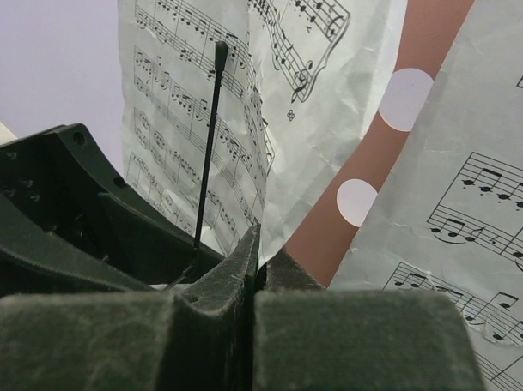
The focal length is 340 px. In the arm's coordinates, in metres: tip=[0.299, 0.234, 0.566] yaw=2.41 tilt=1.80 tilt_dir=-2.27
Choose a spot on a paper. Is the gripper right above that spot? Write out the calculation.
Paper: pixel (457, 224)
Going straight down, the gripper lands at: (264, 231)
Gap right in the picture ~ 0.053 m
Gap up in the picture ~ -0.038 m (measured parallel to the ground, though from here the point appears above the landing spot)
Picture right, in the arm's axes = (cos(yaw), sin(yaw)) = (cos(2.41), sin(2.41)) = (-0.744, 0.668)
Picture up, in the arm's axes = (-sin(yaw), cos(yaw)) = (-0.668, -0.744)
Move = gap right * picture right + gap up * picture up = 0.053 * (-0.744, 0.668) + (-0.038) * (-0.668, -0.744) = (-0.014, 0.064) m
Target = tip + move = (0.299, 0.234) + (-0.014, 0.064) = (0.285, 0.298) m
Distance to move = sqrt((-0.014)**2 + 0.064**2) = 0.066 m
Lined up (within 0.02 m)? 0.066 >= 0.02, so no
